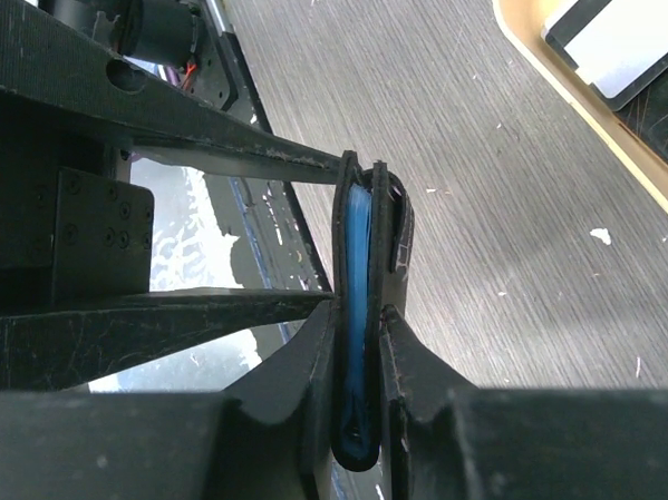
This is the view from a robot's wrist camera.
Comparing how far pixel (x=64, y=150) and the table @ (x=523, y=205) are from the camera, the farther is the table @ (x=523, y=205).
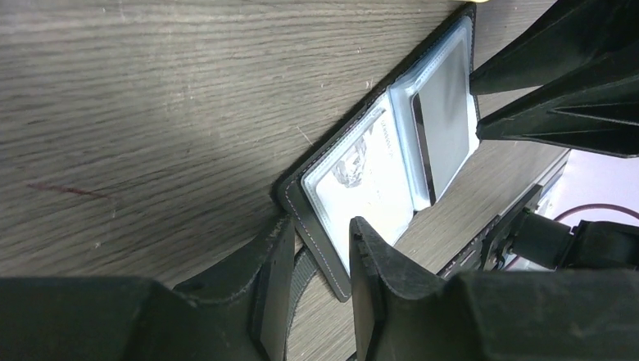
Comparing how far pixel (x=421, y=227) and pixel (x=327, y=260) are from the camera, the farther is pixel (x=421, y=227).
